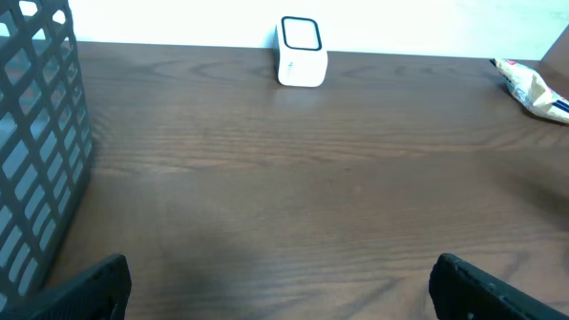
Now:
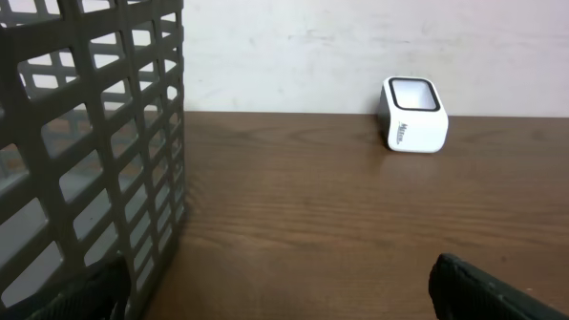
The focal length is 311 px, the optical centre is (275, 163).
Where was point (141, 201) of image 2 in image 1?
[52, 144]
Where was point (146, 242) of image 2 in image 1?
[61, 176]
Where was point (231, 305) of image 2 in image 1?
[142, 217]
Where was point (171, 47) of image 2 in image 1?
[57, 7]
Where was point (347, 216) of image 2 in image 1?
[237, 143]
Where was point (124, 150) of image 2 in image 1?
[31, 107]
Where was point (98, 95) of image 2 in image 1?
[2, 68]
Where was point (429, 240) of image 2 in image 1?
[298, 159]
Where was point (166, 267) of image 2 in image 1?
[83, 195]
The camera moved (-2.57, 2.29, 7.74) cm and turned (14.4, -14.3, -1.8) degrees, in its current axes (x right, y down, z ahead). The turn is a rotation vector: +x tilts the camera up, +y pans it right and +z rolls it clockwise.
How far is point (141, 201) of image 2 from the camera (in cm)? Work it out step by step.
Same point in image 1: (52, 144)
Lens distortion: small
Without the rotation = (52, 144) rotated by (-14.4, 14.3, 1.8) degrees = (151, 216)
Parallax in y = 216 - 201 = 15 px
Pixels from centre = 216 - 163 = 53 px
Depth = (focal length * move down - pixels from centre * move ahead) / parallax = (311 * 2.29 - 53 * 7.74) / 15 = (712.19 - 410.22) / 15 = 301.97 / 15 = 20.1 cm
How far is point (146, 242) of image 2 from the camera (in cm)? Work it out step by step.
Same point in image 1: (61, 176)
Lens distortion: small
Without the rotation = (61, 176) rotated by (-14.4, 14.3, 1.8) degrees = (154, 245)
Parallax in x = 154 - 146 = 8 px, too small to triangulate
Estimated depth ~ 22.8 cm
